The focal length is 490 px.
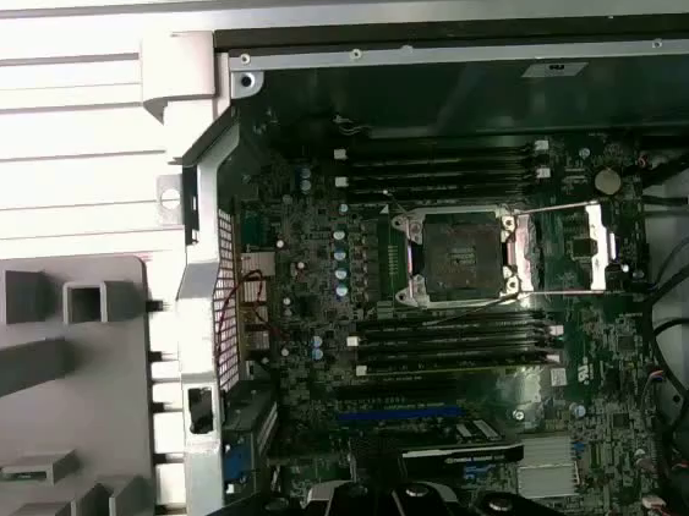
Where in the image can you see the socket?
(461, 254)

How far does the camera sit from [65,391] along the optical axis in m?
0.370

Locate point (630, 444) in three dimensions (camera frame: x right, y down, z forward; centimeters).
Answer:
(21.7, 14.1, 36.0)

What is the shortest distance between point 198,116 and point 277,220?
0.495 ft

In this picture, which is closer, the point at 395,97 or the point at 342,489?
the point at 342,489

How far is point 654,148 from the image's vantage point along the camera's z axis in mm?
384

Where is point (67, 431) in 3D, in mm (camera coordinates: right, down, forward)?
(-213, 133, 368)

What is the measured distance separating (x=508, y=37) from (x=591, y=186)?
194mm

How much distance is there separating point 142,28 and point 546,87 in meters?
0.312

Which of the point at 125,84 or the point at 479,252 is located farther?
the point at 125,84

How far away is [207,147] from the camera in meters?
0.229

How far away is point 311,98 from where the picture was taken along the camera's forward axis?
26.9cm

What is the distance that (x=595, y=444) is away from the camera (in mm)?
359

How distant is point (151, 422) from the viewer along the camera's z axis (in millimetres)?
373

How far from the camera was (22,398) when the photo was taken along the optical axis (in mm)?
369

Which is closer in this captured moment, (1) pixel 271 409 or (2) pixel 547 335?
(1) pixel 271 409

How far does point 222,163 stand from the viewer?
231 millimetres

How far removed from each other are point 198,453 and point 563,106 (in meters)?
0.299
